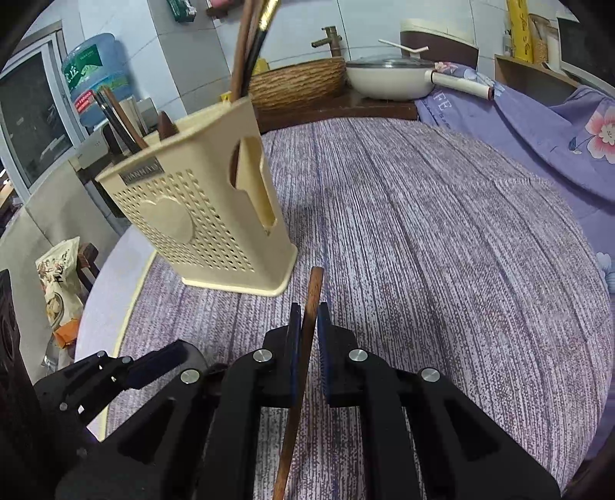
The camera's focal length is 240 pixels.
how far is it point (275, 402) to point (366, 212)
(A) 224 mm
(B) 413 mm
A
Could you check which is nearer to the camera, point (274, 305) or point (395, 341)?
(A) point (274, 305)
(B) point (395, 341)
B
Would you say point (440, 110) or point (366, 212) is farther from the camera?
(A) point (440, 110)
(B) point (366, 212)
A
Which sits further from the lens, point (461, 110) or point (275, 402)?
(A) point (461, 110)
(B) point (275, 402)
A
How far off is point (205, 223) from whoever took this picture?
(A) 151 mm
(B) 296 mm
A
what is distance between point (461, 110) and point (395, 341)
(A) 1116 mm
(B) 625 mm
B
